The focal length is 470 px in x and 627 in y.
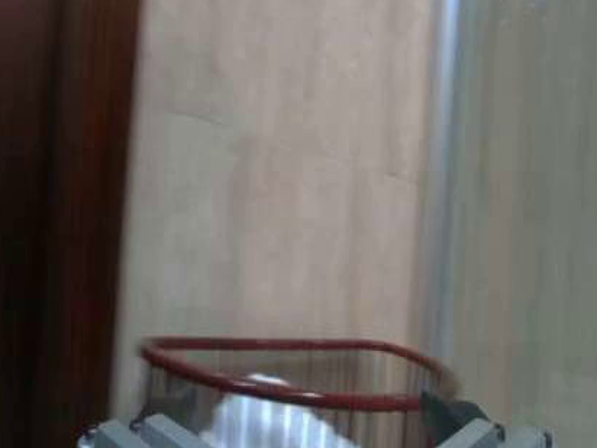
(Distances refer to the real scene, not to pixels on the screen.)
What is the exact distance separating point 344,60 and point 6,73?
1.443ft

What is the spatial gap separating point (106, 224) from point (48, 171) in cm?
7.4

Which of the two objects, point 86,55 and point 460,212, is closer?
point 86,55

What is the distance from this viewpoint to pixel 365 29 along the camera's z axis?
739 millimetres

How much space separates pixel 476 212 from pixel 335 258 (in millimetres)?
246

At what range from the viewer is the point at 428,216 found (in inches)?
30.97

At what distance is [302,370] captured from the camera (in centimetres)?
64.6

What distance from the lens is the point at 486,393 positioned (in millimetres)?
733

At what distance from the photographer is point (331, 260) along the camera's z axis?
0.69 meters

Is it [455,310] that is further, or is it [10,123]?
[455,310]

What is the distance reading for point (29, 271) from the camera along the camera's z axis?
1.628 ft

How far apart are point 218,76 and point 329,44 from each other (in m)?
0.19

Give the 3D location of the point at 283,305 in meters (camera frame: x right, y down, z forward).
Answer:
(-0.021, 0.083, 0.639)

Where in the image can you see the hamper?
[294,370]

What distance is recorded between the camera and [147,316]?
1.749 feet

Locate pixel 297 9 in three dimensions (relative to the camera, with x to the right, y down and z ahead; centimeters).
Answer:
(-0.2, -22.2, 66.3)

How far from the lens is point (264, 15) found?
0.63 metres
